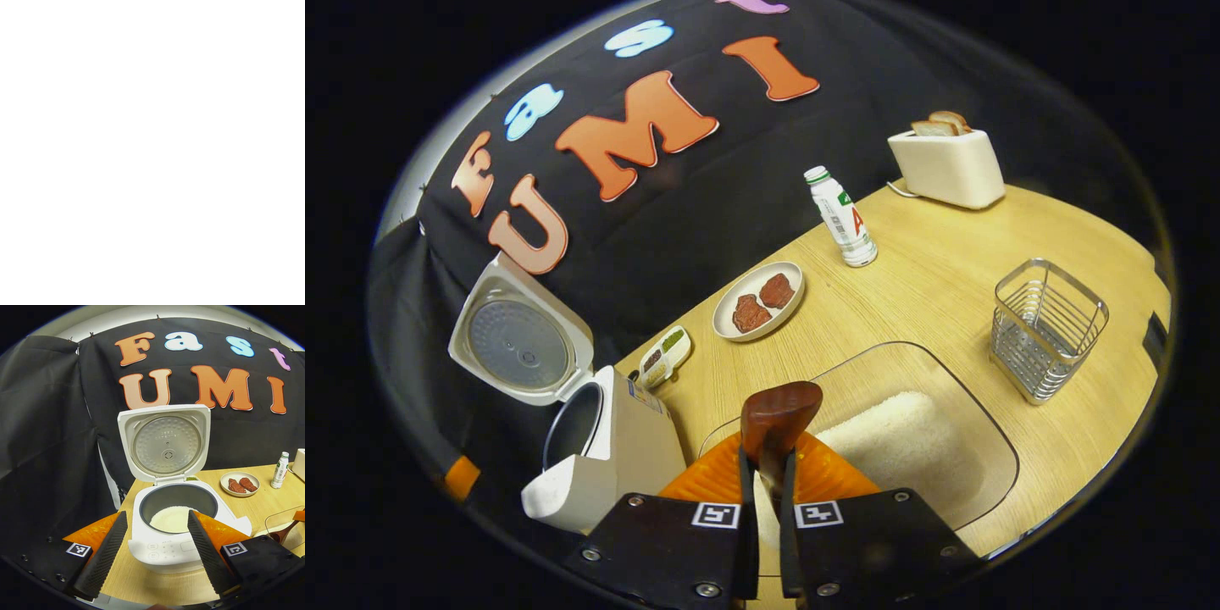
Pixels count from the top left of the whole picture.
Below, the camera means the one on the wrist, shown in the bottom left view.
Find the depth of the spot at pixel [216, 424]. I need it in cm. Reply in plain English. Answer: From where the picture was taken, the spot at pixel [216, 424] is about 67.2 centimetres away.
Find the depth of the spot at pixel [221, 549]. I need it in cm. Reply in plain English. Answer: From where the picture was taken, the spot at pixel [221, 549] is about 6.1 centimetres away.
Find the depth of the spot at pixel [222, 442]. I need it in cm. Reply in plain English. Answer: From where the picture was taken, the spot at pixel [222, 442] is about 70.5 centimetres away.
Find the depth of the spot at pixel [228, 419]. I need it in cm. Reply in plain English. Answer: From where the picture was taken, the spot at pixel [228, 419] is about 64.3 centimetres away.
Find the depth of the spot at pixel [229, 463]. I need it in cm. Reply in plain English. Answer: From where the picture was taken, the spot at pixel [229, 463] is about 74.6 centimetres away.
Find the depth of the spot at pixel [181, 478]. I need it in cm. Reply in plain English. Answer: From where the picture was taken, the spot at pixel [181, 478] is about 43.8 centimetres away.
